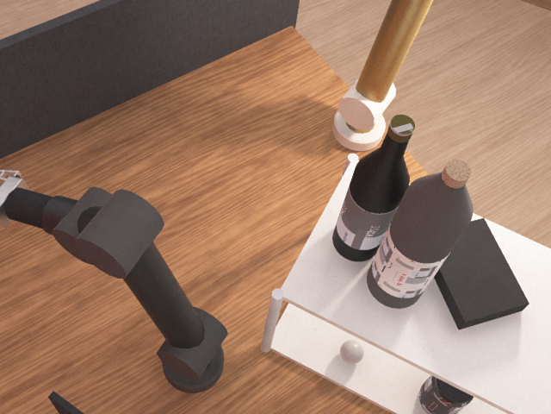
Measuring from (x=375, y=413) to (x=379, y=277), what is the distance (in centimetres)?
32.3

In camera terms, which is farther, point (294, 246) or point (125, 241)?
point (294, 246)

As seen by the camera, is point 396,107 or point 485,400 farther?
point 396,107

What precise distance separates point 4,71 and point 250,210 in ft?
1.699

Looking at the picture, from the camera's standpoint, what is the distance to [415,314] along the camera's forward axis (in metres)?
1.055

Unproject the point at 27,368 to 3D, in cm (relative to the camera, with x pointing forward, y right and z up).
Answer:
(119.9, -42.2, -27.5)

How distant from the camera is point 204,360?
110.6 centimetres

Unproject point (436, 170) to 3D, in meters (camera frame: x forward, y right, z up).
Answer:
(2.232, 0.512, 0.116)

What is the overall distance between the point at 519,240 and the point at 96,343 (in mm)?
738

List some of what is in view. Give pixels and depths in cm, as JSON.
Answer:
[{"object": "box", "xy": [479, 279], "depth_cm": 106.0}]

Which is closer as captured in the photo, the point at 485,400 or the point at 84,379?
the point at 485,400

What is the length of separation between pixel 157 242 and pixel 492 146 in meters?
1.366

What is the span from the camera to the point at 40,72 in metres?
1.289

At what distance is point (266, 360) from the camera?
48.97 inches

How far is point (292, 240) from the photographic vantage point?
137.1cm

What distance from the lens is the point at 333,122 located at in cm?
150.0

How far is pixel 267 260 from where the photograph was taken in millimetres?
1344

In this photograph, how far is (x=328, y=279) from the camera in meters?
1.072
